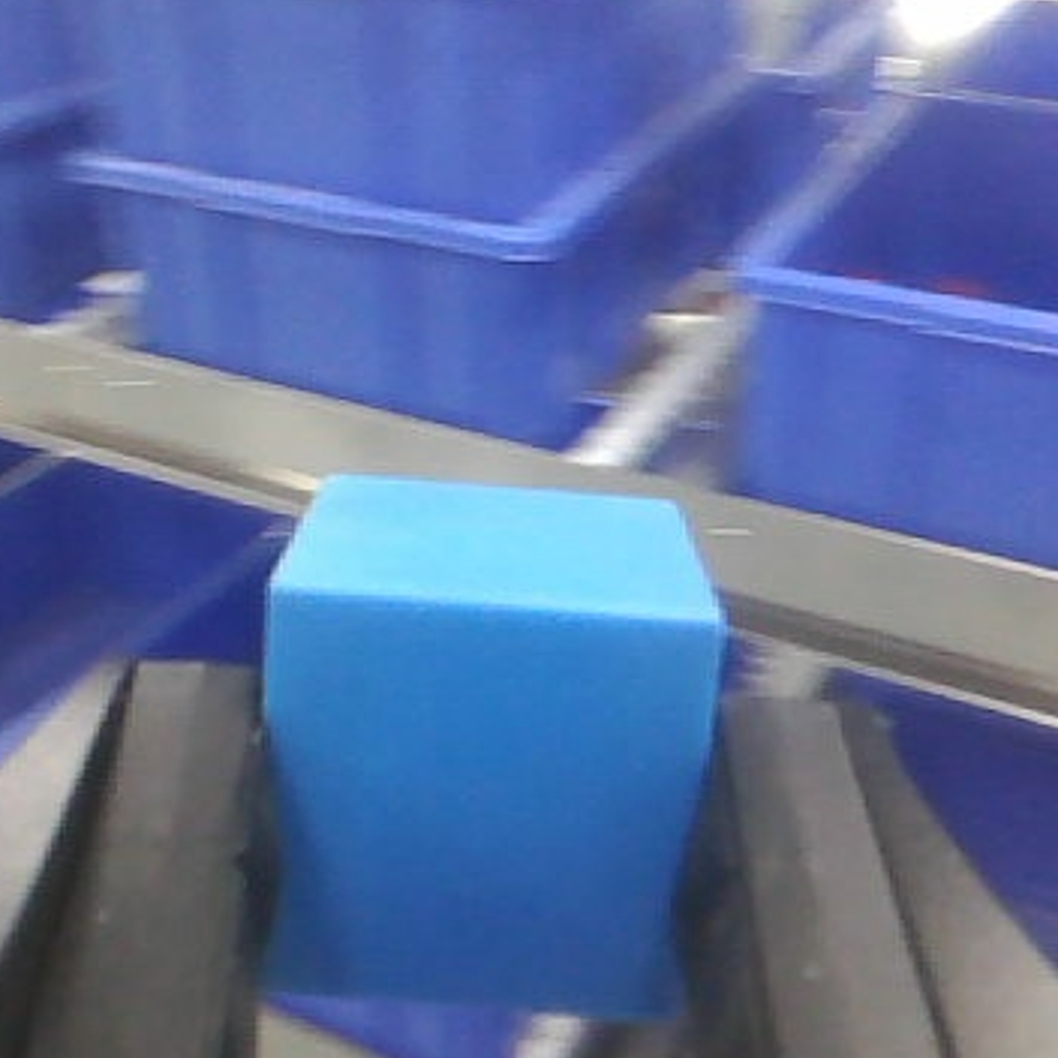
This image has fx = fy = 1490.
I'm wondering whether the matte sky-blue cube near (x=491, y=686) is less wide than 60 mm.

yes

